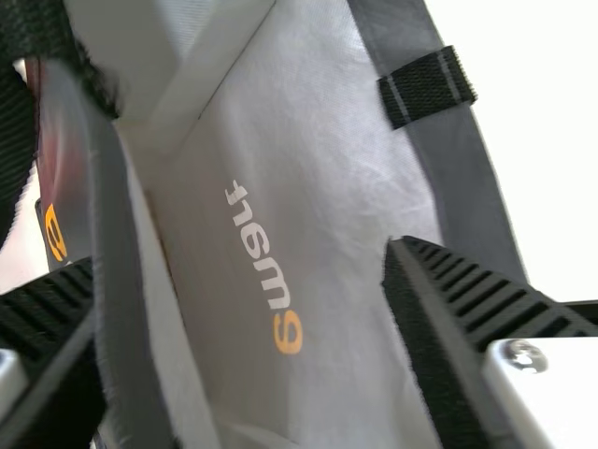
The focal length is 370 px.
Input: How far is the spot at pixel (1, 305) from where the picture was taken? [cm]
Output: Its depth is about 7.7 centimeters.
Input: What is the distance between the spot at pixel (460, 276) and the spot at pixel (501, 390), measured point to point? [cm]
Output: It comes to 3.6 centimeters.
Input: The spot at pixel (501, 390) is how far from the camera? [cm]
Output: The depth is 6.0 centimeters.
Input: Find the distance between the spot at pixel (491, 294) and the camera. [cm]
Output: I'd estimate 8.5 centimeters.
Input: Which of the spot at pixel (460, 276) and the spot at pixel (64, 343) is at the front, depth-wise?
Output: That would be the spot at pixel (64, 343).
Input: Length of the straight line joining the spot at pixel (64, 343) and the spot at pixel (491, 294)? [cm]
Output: Looks like 9.2 centimeters.
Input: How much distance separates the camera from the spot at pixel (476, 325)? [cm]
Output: Its depth is about 7.7 centimeters.
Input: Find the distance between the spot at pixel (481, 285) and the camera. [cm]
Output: About 8.6 centimeters.
